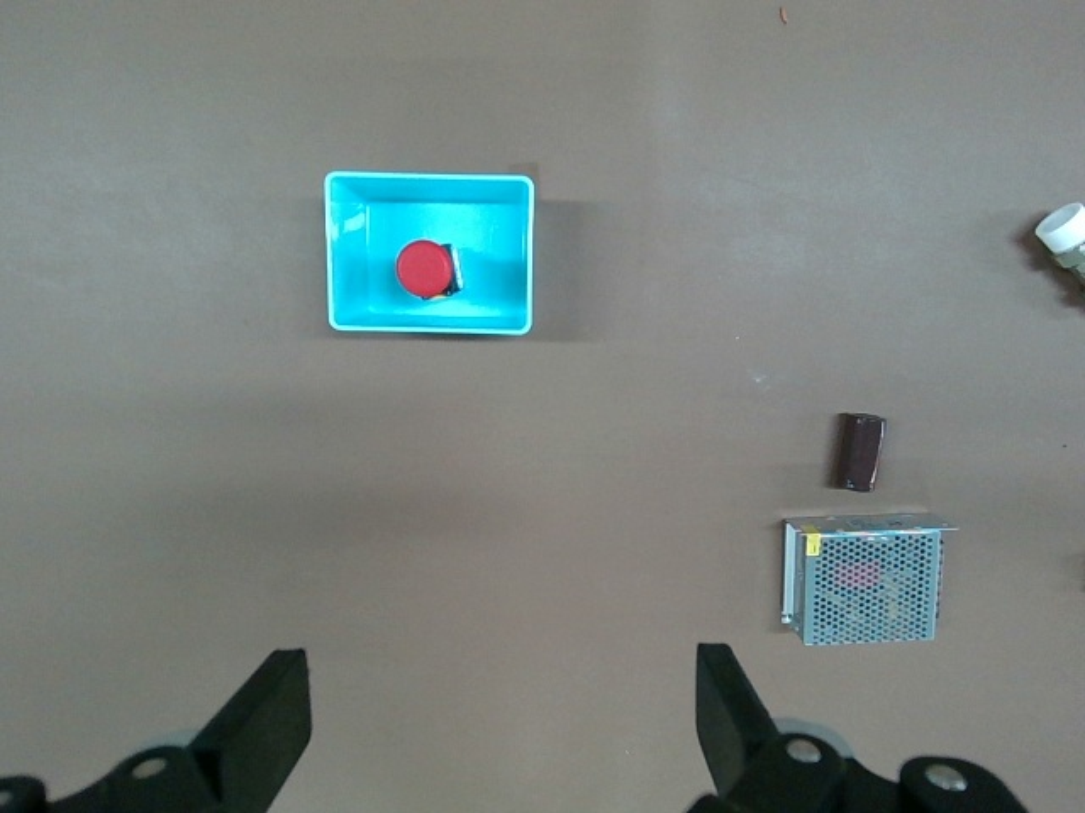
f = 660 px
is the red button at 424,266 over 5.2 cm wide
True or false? false
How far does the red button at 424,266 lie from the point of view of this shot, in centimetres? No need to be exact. 45 cm
